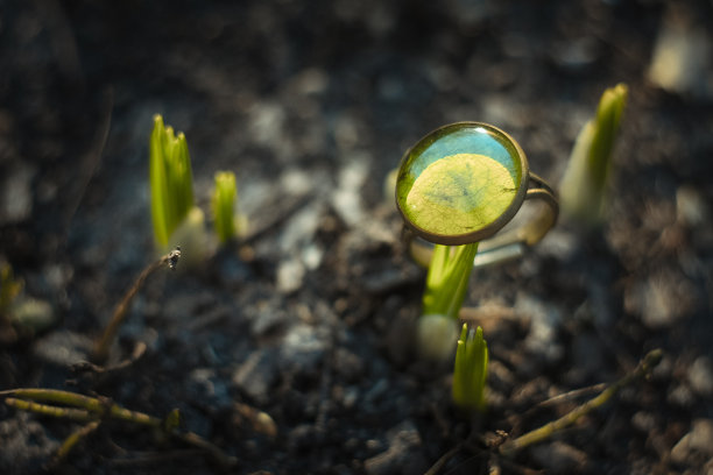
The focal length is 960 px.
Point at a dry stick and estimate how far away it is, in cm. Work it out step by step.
Pixel: (583, 408)
Edge pixels: (502, 454), (662, 356)
Size in the image = √((662 − 502)² + (454 − 356)²) = 188 px
True size ≈ 2.6 cm
Depth = focal length × true size ÷ size in the image = 960 × 2.6 ÷ 188 = 13.3 cm
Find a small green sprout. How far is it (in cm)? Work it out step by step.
Pixel: (593, 161)
Edge pixels: (576, 221), (618, 84)
Size in the image = √((618 − 576)² + (221 − 84)²) = 143 px
True size ≈ 2.2 cm
Depth = focal length × true size ÷ size in the image = 960 × 2.2 ÷ 143 = 14.8 cm
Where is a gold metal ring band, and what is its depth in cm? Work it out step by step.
Pixel: (507, 239)
Edge pixels: (418, 263), (558, 210)
Size in the image = √((558 − 418)² + (263 − 210)²) = 150 px
True size ≈ 2.2 cm
Depth = focal length × true size ÷ size in the image = 960 × 2.2 ÷ 150 = 14.1 cm
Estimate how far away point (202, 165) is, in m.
0.165
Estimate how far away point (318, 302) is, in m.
0.148
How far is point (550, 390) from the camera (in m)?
0.139
